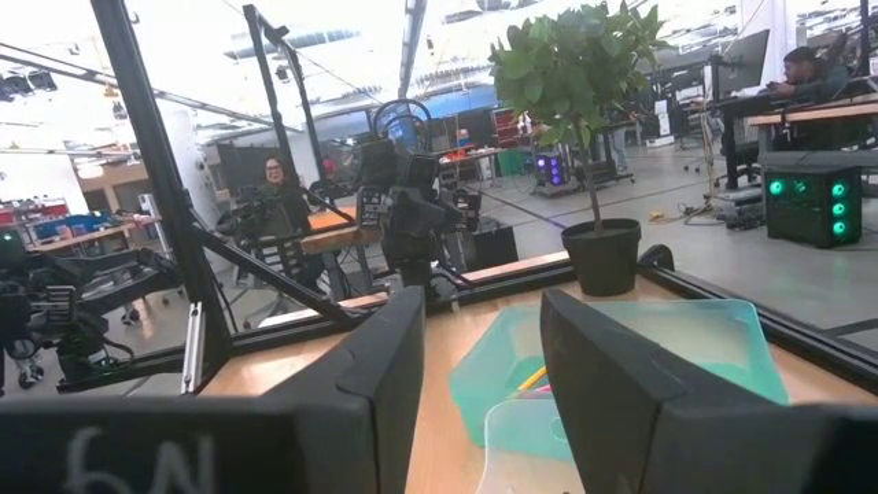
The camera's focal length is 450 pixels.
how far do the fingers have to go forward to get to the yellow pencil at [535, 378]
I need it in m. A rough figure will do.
0.31 m
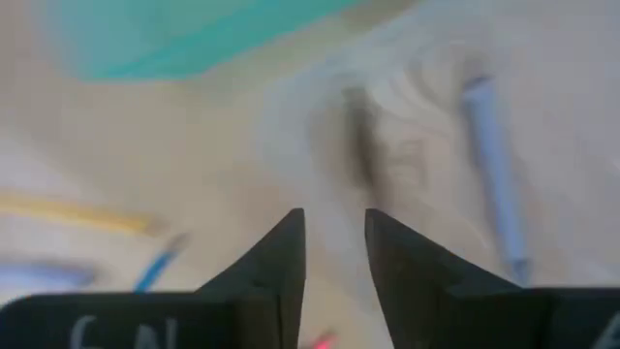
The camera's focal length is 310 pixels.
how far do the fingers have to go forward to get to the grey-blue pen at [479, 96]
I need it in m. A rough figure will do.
0.10 m
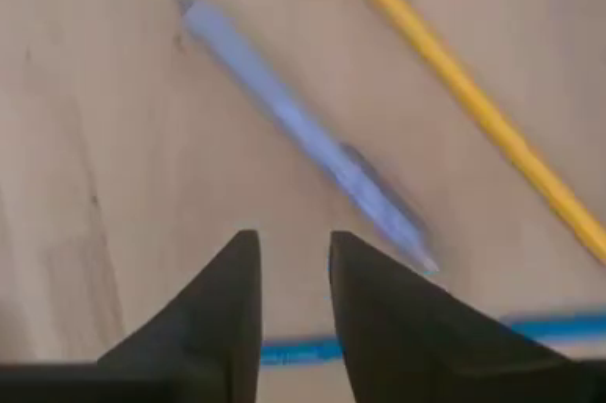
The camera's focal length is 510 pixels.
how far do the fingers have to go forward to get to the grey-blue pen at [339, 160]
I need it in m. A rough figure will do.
0.09 m
